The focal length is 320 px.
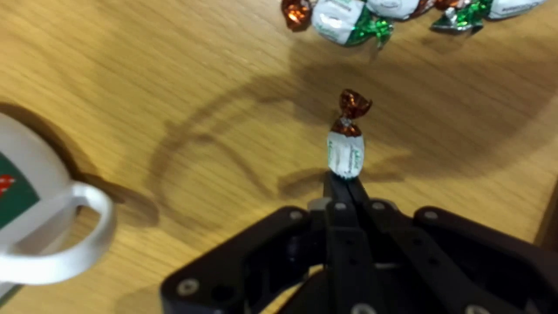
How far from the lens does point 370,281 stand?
3.12 inches

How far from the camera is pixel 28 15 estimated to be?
7.12 inches

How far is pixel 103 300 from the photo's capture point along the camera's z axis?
0.277m

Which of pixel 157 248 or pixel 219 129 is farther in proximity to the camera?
pixel 157 248

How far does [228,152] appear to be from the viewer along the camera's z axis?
0.649ft

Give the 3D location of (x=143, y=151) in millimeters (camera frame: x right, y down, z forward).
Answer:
(-90, -4, 207)

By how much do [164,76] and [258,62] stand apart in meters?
0.056

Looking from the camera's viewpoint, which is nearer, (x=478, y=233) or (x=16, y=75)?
(x=478, y=233)

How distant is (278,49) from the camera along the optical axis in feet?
0.550

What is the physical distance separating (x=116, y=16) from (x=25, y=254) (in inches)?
5.17

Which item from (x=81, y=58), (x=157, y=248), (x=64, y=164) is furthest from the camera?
(x=157, y=248)

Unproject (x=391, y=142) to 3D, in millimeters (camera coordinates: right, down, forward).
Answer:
(62, -9, 180)

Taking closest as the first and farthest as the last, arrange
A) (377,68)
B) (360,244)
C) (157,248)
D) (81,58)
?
1. (360,244)
2. (377,68)
3. (81,58)
4. (157,248)

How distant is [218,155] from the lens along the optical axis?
200mm

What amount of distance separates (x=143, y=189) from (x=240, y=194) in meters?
0.069

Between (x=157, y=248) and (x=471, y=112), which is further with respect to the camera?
(x=157, y=248)

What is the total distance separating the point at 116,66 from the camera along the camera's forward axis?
0.608ft

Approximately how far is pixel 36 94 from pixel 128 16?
0.279 ft

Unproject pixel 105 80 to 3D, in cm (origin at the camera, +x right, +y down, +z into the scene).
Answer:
(-10.5, -4.6, 19.0)

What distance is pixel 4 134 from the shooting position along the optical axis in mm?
175

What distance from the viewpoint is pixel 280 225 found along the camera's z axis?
4.44 inches

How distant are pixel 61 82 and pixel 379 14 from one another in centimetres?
18.7

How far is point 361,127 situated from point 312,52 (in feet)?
0.162
